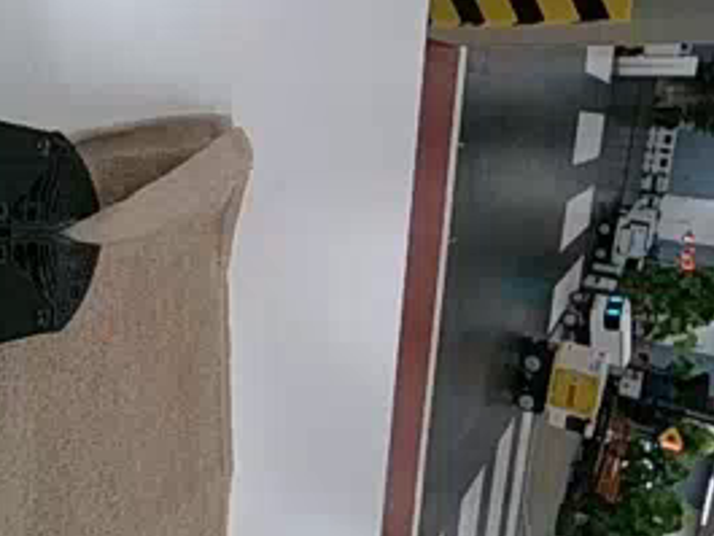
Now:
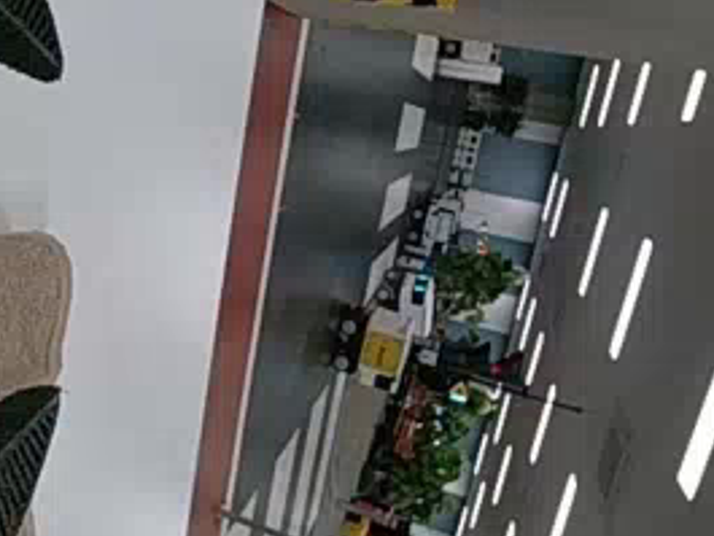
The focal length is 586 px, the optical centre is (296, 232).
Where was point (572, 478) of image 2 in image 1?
out of view
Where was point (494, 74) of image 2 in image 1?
[687, 65]
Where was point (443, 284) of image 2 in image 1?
[641, 305]
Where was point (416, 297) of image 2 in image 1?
[609, 321]
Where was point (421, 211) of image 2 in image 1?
[609, 225]
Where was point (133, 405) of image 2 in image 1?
[315, 511]
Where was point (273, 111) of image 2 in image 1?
[435, 144]
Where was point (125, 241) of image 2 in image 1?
[300, 365]
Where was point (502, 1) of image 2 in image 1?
[690, 3]
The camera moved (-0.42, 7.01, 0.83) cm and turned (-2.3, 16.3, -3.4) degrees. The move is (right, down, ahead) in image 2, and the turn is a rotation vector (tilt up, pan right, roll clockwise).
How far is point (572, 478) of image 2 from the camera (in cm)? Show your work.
Same point in image 1: out of view, so can't triangulate
Depth by eye ≈ 642.5 cm
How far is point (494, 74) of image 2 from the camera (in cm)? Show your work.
Same point in image 1: (687, 65)
Lens distortion: small
Without the rotation = (687, 65) rotated by (2.3, -16.3, 3.4) degrees = (491, 79)
Parallax in y = 79 - 74 = 5 px, too small to triangulate
Depth by eye ≈ 866.7 cm
